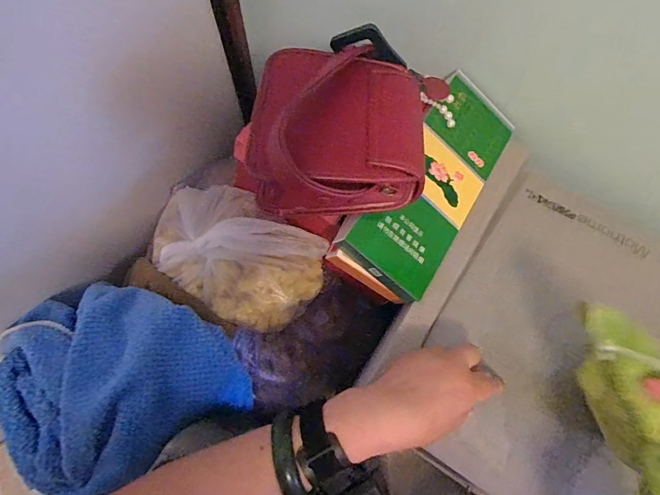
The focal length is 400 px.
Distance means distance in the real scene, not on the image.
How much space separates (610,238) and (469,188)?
181 millimetres

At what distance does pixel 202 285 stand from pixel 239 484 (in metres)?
0.286

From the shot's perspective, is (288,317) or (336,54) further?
(288,317)

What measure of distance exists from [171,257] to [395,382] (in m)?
0.346

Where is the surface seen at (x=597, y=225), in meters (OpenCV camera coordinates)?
(0.326, -0.026, 0.491)

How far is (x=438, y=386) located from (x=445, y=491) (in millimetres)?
602

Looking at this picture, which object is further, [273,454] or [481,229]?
[481,229]

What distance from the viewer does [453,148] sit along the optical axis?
0.489 m

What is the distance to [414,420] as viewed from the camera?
1.121ft

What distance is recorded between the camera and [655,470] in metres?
0.292

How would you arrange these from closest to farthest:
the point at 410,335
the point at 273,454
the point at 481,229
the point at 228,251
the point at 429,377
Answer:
the point at 273,454 → the point at 429,377 → the point at 410,335 → the point at 481,229 → the point at 228,251

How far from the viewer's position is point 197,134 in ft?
2.282

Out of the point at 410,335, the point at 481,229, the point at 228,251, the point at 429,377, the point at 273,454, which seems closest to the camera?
the point at 273,454

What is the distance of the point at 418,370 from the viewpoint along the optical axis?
1.221 ft

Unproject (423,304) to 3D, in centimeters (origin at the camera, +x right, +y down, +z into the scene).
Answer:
(10.3, 6.3, 44.0)

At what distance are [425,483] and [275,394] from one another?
43.0cm

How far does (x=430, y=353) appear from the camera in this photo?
397mm

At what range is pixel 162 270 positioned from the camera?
0.561m

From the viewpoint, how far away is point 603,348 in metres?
0.307

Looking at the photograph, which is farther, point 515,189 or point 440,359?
point 515,189

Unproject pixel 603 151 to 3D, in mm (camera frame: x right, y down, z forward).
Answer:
(395, -138, 581)

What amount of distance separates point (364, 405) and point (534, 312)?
23.9cm

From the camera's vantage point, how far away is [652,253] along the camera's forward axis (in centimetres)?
48.1
